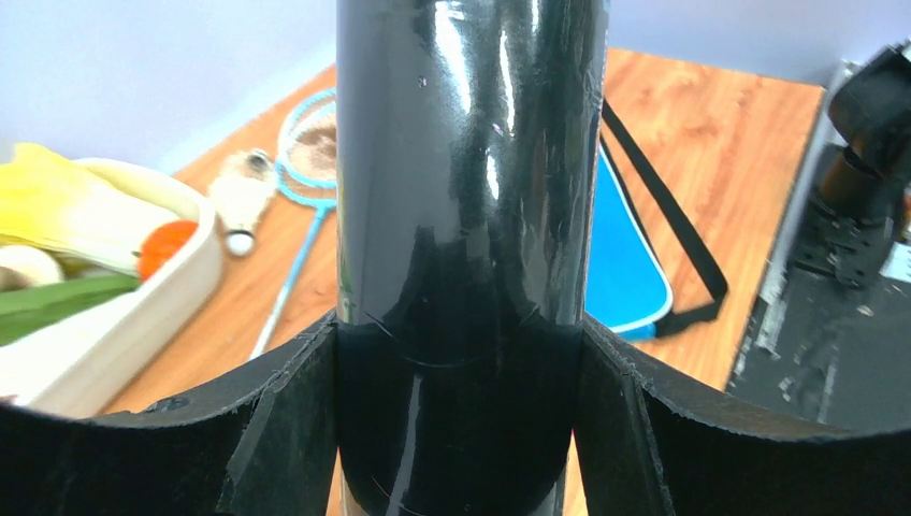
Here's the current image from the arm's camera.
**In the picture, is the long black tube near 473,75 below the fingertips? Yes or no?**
No.

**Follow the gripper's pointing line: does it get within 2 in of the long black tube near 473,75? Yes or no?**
No.

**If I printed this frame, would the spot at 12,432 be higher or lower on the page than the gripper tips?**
Lower.

